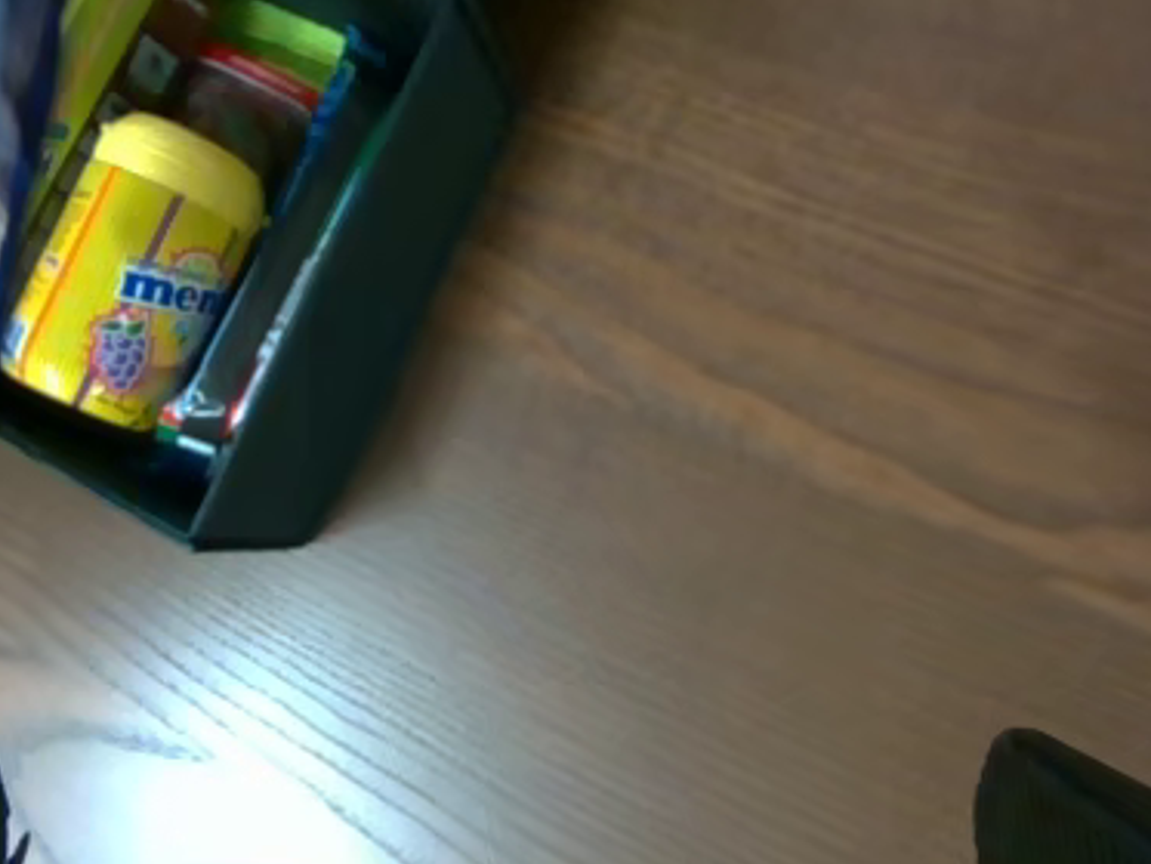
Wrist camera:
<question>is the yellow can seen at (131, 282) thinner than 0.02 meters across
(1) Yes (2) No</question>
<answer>(2)</answer>
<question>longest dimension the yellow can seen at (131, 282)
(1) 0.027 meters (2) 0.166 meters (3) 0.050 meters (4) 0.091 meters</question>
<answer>(4)</answer>
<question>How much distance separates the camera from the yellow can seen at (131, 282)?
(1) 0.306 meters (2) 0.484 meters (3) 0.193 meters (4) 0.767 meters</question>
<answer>(1)</answer>
